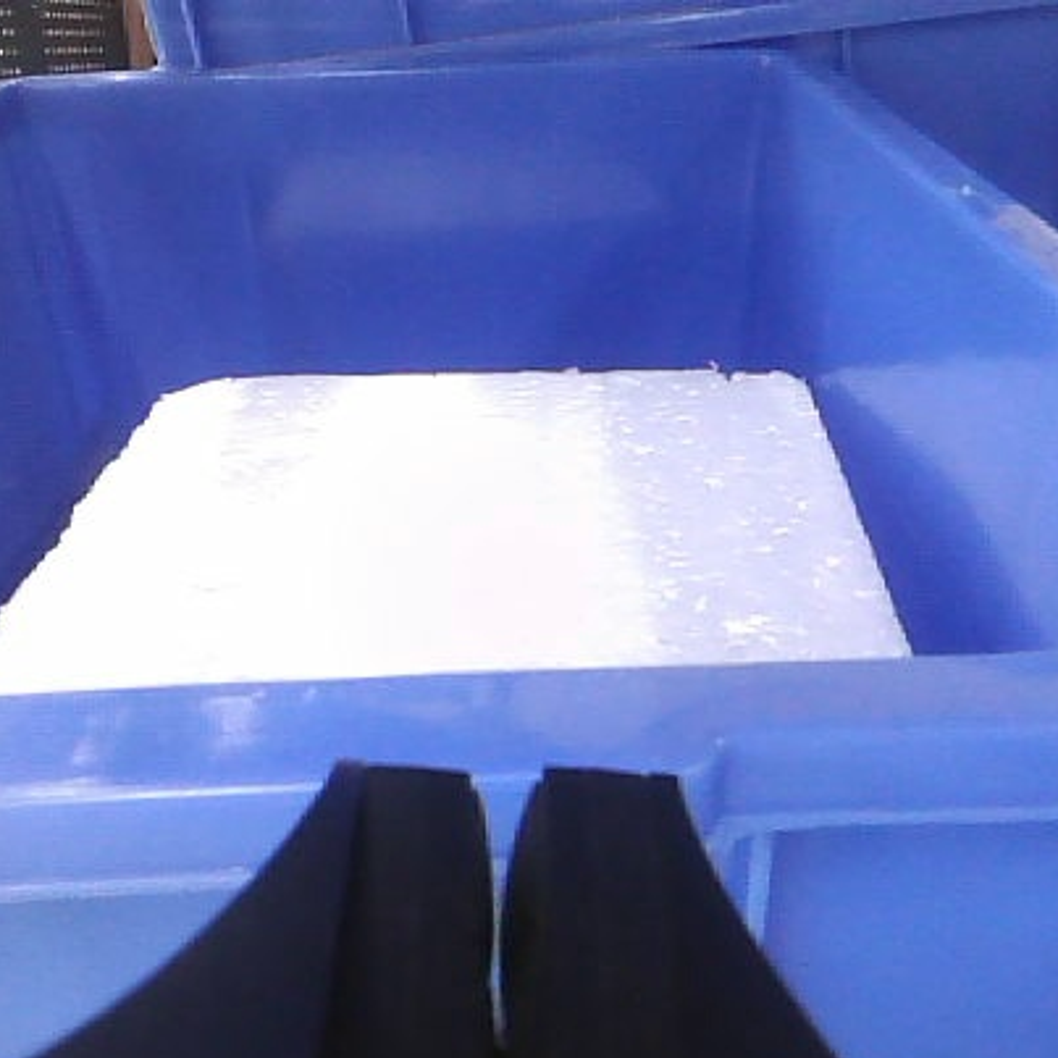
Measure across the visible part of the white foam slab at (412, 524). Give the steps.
Physical span ≈ 24.2 cm
Edges: (58, 539), (855, 506)
Span in the image = sqrt((855 - 58)^2 + (539 - 506)^2) = 798 px
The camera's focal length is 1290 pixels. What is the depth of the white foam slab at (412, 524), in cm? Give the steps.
Distance from the camera = focal length * physical span / span in the image = 1290 * 24.2 / 798 = 39.1 cm
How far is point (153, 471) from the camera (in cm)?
43.9
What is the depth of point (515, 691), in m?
0.159
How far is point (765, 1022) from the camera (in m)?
0.087
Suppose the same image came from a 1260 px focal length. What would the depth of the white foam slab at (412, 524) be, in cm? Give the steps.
Distance from the camera = focal length * physical span / span in the image = 1260 * 24.2 / 798 = 38.2 cm
